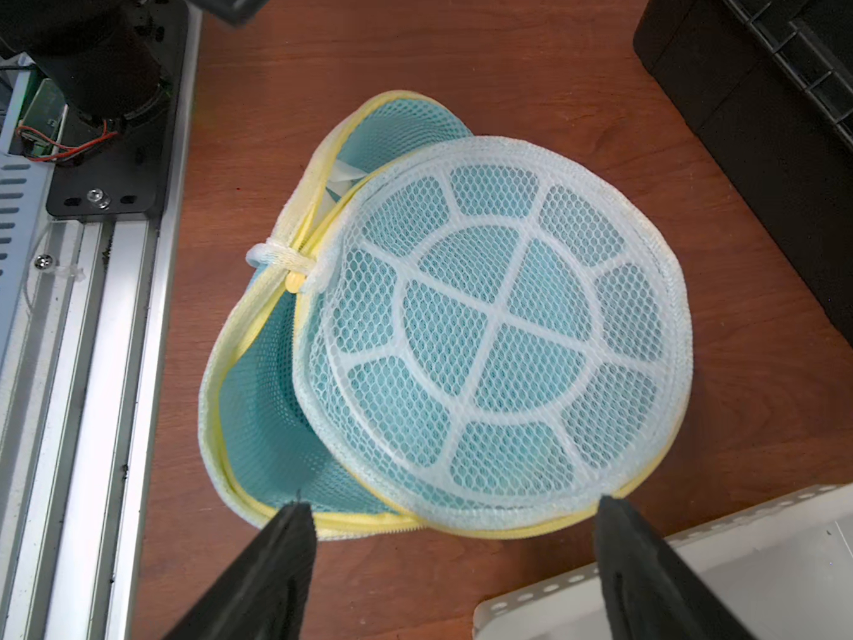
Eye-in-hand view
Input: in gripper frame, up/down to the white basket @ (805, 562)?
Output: About 6.7 inches down.
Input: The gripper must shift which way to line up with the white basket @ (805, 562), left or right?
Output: It's right for the white basket @ (805, 562).
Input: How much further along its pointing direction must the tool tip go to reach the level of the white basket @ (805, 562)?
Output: That'd be 4.0 inches.
